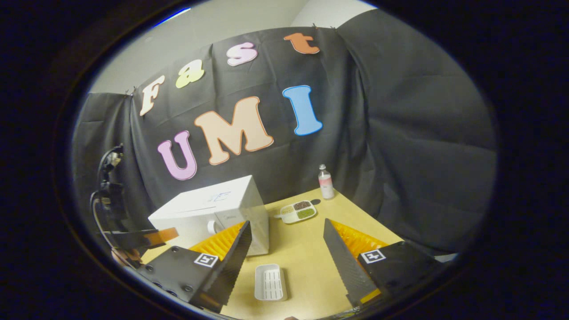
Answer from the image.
Operator: how far is the spot at [344, 228] from the spot at [196, 139] in real life
[centimeters]
Robot: 81.6
Operator: Need the farther of the spot at [192, 201] and the spot at [196, 139] from the camera.
Robot: spot at [196, 139]
Operator: Tell me the distance from the viewpoint to the spot at [344, 228]. [centimeters]
Robot: 11.1
